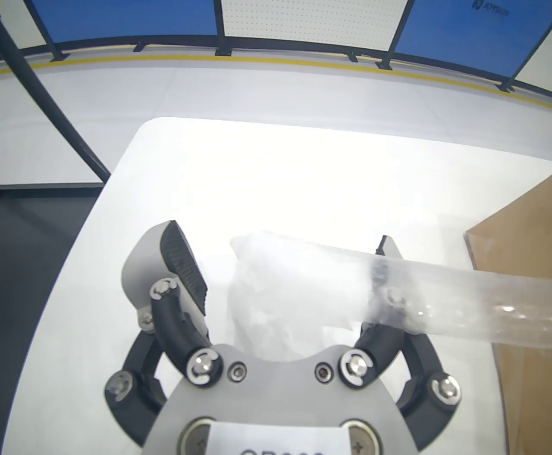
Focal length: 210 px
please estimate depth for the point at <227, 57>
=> The point at <227, 57> is at a depth of 65.9 inches.
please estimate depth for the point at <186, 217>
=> The point at <186, 217> is at a depth of 8.6 inches.
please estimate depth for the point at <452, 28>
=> The point at <452, 28> is at a depth of 61.3 inches.
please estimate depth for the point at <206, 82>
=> The point at <206, 82> is at a depth of 58.3 inches.
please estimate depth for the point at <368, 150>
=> The point at <368, 150> is at a depth of 11.6 inches.
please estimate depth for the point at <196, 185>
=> The point at <196, 185> is at a depth of 9.5 inches.
